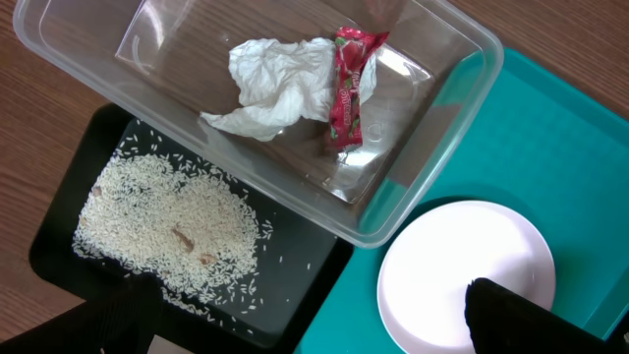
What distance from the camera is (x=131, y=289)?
0.080 metres

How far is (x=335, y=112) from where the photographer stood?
10.34 inches

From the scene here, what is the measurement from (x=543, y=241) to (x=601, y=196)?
0.082 meters

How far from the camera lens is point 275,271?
0.345m

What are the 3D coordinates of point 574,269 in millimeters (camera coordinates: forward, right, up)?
(352, 288, -102)

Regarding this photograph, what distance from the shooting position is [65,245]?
1.084 feet

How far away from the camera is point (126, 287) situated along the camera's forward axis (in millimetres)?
80

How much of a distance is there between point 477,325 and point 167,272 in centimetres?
33.0

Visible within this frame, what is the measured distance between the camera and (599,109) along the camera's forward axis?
1.059ft

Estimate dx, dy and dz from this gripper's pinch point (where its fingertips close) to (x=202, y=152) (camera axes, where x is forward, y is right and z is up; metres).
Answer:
(0.146, -0.085, 0.053)

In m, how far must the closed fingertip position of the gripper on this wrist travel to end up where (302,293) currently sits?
0.271

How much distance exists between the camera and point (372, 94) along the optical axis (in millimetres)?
324

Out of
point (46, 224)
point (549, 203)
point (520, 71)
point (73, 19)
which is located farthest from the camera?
point (549, 203)

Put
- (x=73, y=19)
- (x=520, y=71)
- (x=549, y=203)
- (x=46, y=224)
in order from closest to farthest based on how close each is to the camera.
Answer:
(x=73, y=19) → (x=46, y=224) → (x=520, y=71) → (x=549, y=203)

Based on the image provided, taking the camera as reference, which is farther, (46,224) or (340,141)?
(46,224)

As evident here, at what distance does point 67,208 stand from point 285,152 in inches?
8.73

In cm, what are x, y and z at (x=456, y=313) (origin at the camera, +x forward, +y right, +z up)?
(35.5, 15.7, -15.1)

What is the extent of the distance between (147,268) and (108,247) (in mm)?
47

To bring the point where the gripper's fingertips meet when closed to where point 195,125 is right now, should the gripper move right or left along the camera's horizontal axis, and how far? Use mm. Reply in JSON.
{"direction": "left", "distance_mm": 113}

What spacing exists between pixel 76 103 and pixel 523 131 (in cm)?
46.3

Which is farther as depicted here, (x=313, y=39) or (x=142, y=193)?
(x=142, y=193)

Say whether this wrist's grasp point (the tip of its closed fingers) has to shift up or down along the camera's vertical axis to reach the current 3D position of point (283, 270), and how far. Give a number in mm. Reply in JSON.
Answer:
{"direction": "down", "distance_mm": 67}

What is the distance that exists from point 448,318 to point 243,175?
28.2cm

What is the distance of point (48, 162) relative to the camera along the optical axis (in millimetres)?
328

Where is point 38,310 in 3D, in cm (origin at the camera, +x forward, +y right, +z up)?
(34.6, -30.4, -14.5)

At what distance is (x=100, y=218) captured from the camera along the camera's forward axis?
0.331m
